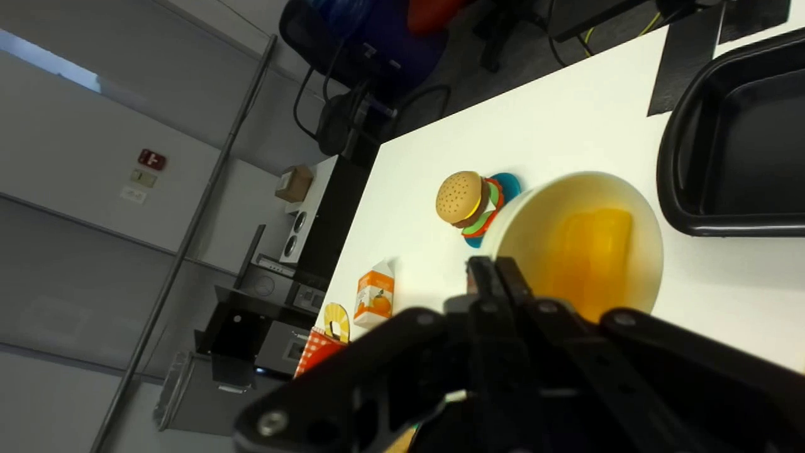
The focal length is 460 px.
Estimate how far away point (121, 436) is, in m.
2.406
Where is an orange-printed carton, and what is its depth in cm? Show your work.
Position in the image: (375, 284)
Endpoints: (357, 292), (392, 297)
Apparent size = √((392 - 357)² + (297 - 292)²) = 35 px
Real size ≈ 5.1 cm
Distance from the camera = focal length × real size / apparent size = 460 × 5.1 / 35 = 67.0 cm
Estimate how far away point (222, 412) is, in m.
2.335
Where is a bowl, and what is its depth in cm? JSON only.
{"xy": [591, 190], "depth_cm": 19.5}
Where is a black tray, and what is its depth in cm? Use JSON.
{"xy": [731, 162], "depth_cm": 35.3}
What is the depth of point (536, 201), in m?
0.191
